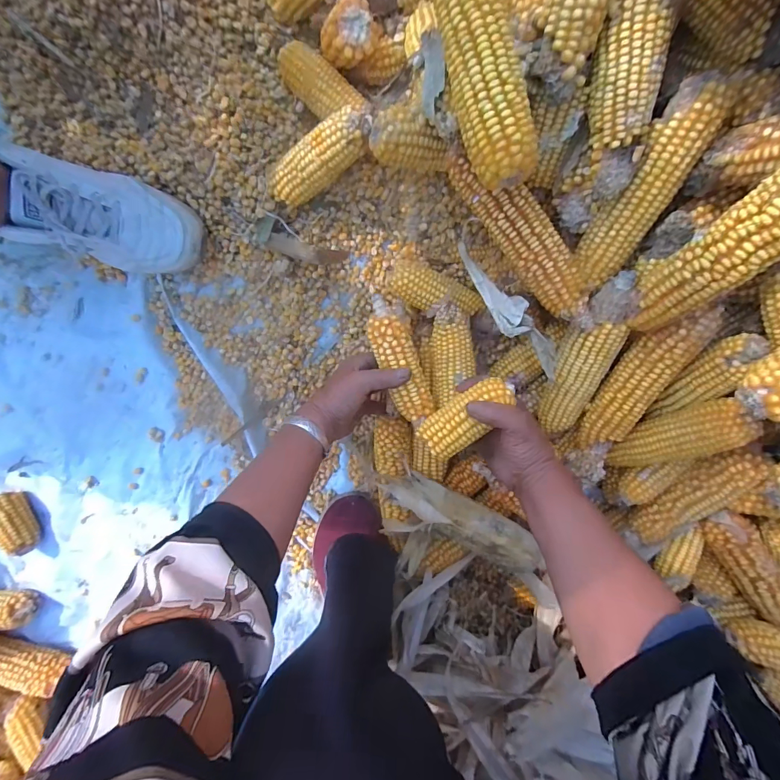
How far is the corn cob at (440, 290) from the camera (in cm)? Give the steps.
Edge pixels: (393, 262), (480, 310)
Physical span ≈ 11.8 cm
Span in pixels = sqrt((480 - 393)^2 + (310 - 262)^2) = 99 px
Focal length ≈ 400 px
Distance = focal length * physical span / span in pixels = 400 * 11.8 / 99 = 47.7 cm
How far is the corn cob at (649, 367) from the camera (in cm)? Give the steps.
Edge pixels: (715, 305), (587, 447)
Physical span ≈ 19.1 cm
Span in pixels = sqrt((715 - 587)^2 + (447 - 305)^2) = 191 px
Distance = focal length * physical span / span in pixels = 400 * 19.1 / 191 = 40.0 cm
